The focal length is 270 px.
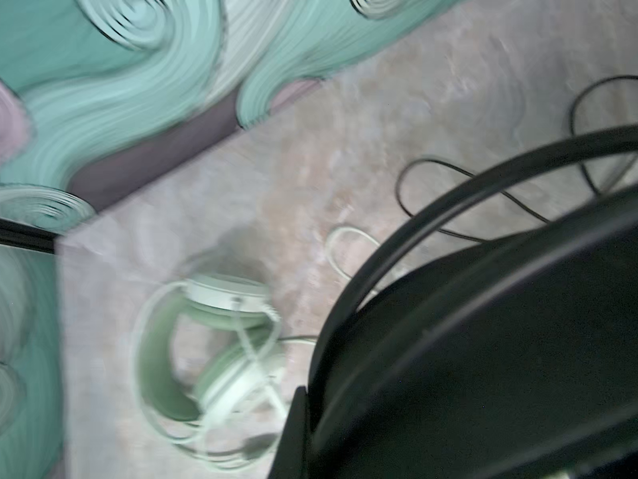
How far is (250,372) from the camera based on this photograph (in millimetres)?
262

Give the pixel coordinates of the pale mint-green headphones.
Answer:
(218,331)

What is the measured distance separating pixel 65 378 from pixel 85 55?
46.0cm

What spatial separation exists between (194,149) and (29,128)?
209 millimetres

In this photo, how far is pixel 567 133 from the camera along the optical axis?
32.4 cm

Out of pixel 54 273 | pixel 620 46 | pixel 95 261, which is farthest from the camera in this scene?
pixel 54 273

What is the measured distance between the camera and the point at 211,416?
10.36 inches

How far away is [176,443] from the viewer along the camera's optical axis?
355 mm

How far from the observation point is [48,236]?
1.711ft

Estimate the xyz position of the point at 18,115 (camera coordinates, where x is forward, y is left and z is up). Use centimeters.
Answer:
(34.3, 39.0, 15.1)

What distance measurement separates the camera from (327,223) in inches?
14.77

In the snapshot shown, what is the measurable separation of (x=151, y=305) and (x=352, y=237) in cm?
33.3

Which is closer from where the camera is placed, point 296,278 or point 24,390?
point 296,278

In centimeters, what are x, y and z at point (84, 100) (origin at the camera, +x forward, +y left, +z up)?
(35.7, 31.4, 17.4)

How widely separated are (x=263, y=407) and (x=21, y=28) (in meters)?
0.477

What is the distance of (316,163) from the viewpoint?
40.3cm

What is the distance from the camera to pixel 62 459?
428 mm

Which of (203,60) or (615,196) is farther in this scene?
(203,60)
